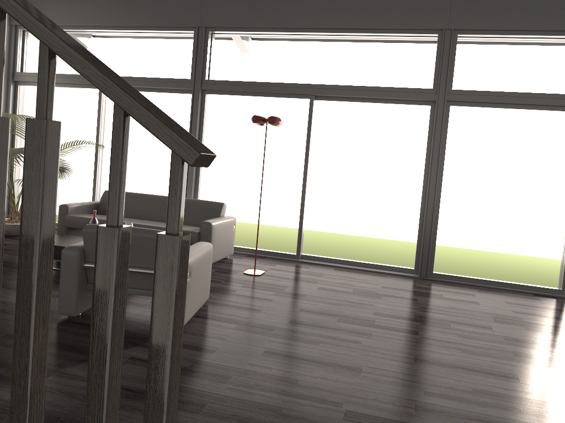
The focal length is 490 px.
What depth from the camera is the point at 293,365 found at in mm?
3093

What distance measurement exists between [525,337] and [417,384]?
1.62 m

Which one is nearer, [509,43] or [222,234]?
[222,234]

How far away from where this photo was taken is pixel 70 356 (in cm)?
295

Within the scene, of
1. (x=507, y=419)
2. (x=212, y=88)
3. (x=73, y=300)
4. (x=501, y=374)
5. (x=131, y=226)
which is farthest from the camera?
(x=212, y=88)

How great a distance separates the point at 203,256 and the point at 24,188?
3.10 meters

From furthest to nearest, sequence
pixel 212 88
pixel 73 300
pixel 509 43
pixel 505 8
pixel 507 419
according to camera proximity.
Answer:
pixel 509 43
pixel 212 88
pixel 505 8
pixel 73 300
pixel 507 419

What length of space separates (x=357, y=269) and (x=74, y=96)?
628 centimetres

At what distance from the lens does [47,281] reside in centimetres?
91

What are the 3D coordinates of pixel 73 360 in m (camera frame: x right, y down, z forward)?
(-1.24, 1.00, 2.90)

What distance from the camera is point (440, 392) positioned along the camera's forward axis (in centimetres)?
288

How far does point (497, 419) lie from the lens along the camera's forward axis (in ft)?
8.60

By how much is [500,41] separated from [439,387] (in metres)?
6.18

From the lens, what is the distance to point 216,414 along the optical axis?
2425 mm

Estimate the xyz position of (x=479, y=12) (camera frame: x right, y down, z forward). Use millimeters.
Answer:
(2338, -2146, 5811)

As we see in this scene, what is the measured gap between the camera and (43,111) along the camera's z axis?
2.87ft

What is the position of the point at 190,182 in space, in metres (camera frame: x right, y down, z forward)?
(-1.30, -0.14, 6.88)

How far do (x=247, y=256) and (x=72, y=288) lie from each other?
3210 mm

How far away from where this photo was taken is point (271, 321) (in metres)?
3.93

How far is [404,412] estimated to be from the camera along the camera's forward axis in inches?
103

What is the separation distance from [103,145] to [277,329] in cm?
488

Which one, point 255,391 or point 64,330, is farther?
point 64,330

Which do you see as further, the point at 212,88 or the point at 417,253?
the point at 212,88
